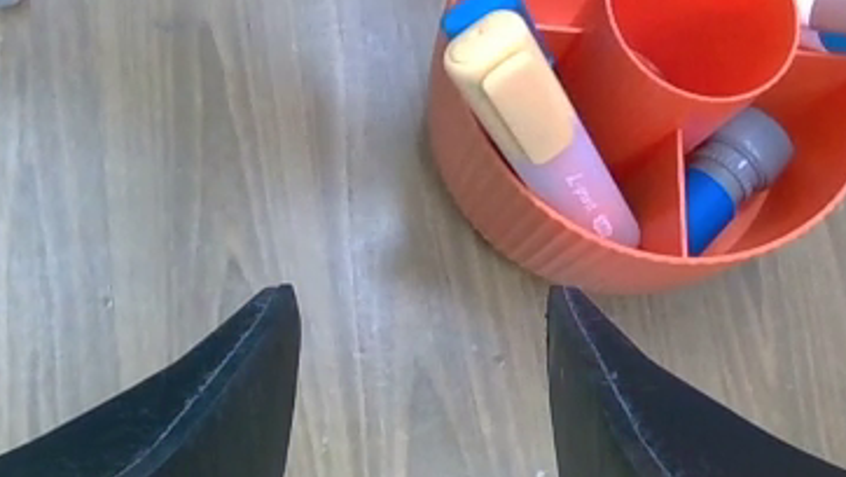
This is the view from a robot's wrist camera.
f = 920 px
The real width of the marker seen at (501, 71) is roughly 2 centimetres.
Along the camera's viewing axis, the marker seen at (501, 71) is 23 centimetres out.
